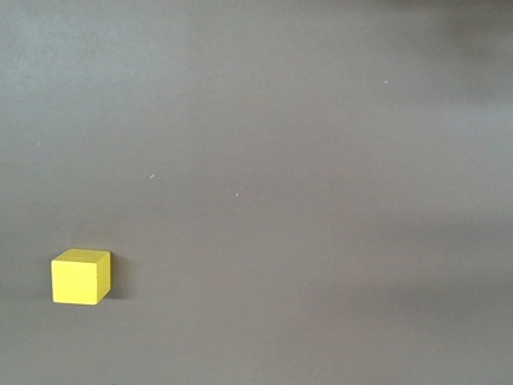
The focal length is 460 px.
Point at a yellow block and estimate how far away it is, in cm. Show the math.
Pixel: (81, 273)
Endpoints: (52, 276), (110, 276)
Apparent span = 110 − 52 = 58 px
Actual span ≈ 6.3 cm
Distance = focal length × actual span ÷ apparent span = 460 × 6.3 ÷ 58 = 50.0 cm
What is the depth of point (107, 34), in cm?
48.9
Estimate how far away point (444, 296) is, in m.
0.573
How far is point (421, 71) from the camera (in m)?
0.507
